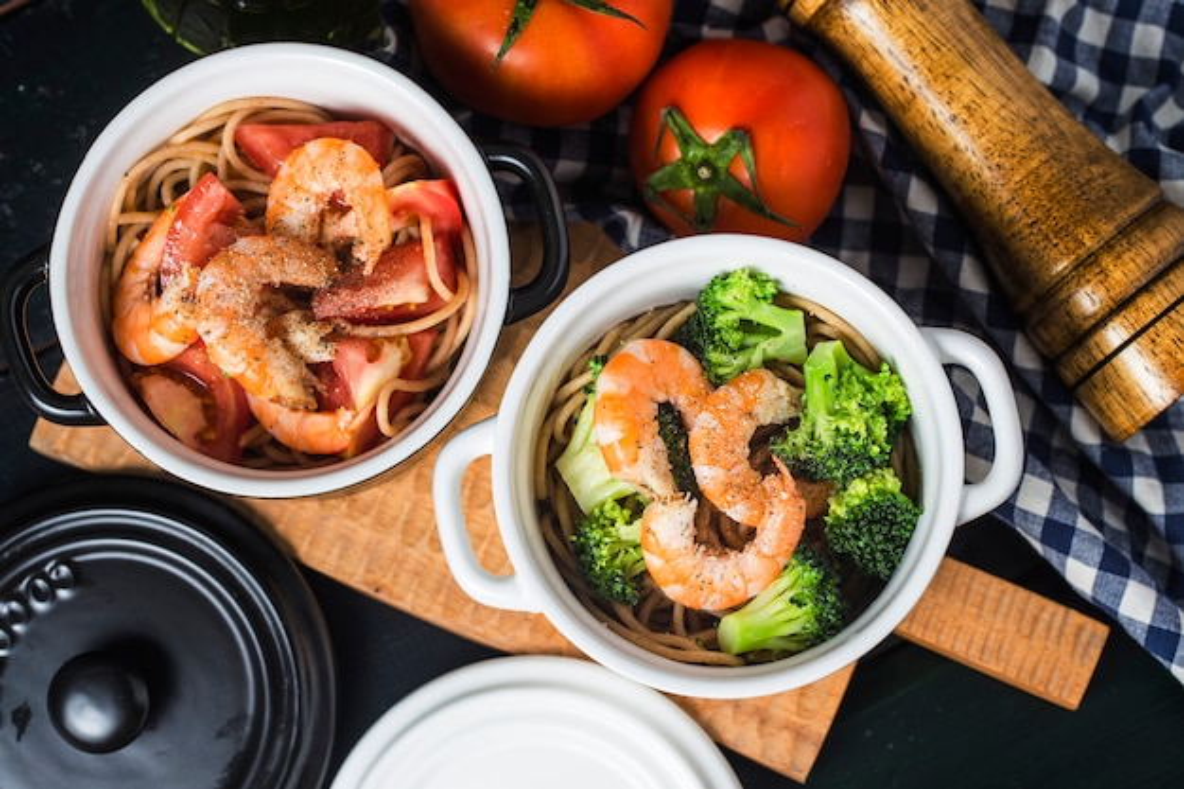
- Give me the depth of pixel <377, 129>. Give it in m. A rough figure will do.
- 0.63m
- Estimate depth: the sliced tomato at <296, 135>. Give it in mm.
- 623mm
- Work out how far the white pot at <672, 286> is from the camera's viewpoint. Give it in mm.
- 615mm
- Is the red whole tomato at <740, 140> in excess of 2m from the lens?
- No
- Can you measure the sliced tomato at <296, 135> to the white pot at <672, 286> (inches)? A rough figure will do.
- 5in
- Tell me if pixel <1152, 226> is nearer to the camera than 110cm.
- Yes
